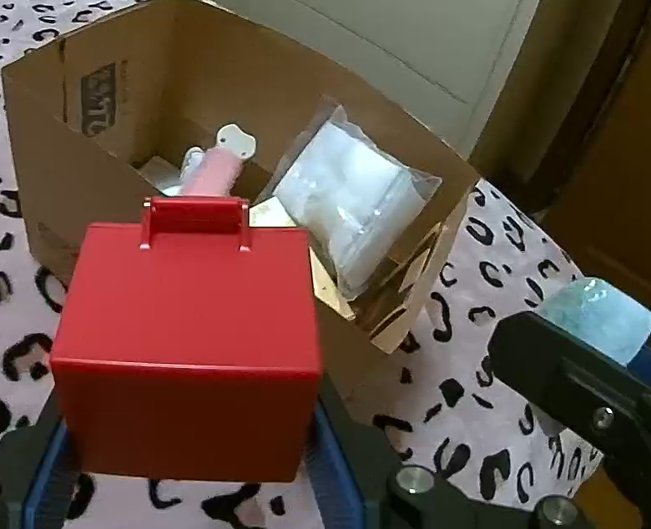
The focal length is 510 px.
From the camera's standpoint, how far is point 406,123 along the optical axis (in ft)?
0.973

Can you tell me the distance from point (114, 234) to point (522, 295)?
1.458ft

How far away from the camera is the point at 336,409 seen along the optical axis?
0.103 m

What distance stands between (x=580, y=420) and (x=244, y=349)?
0.081m

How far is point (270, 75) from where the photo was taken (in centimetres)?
31.7

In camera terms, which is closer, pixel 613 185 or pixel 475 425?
pixel 475 425

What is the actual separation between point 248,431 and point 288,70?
26.9 centimetres

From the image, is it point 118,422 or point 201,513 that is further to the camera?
point 201,513

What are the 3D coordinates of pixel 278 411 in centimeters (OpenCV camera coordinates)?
(-0.8, 2.7, 9.0)

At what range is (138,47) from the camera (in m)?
0.293

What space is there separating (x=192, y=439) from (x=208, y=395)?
1.3 centimetres

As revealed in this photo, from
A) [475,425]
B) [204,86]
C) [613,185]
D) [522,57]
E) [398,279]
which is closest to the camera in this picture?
[398,279]

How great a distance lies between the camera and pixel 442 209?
1.006 feet

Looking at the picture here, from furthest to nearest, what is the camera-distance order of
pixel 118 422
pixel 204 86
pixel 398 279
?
pixel 204 86, pixel 398 279, pixel 118 422

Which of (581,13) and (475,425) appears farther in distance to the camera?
(581,13)

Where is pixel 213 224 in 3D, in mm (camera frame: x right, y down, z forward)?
(-24, -9, 109)

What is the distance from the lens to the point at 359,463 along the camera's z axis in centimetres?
8.7

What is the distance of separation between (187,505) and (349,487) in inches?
9.28

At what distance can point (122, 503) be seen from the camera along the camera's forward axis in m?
0.259

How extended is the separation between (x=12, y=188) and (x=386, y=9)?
3.294ft

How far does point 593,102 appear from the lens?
49.76 inches

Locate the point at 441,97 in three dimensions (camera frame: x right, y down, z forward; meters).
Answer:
(0.280, -0.374, 1.118)

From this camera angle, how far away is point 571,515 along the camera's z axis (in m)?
0.073
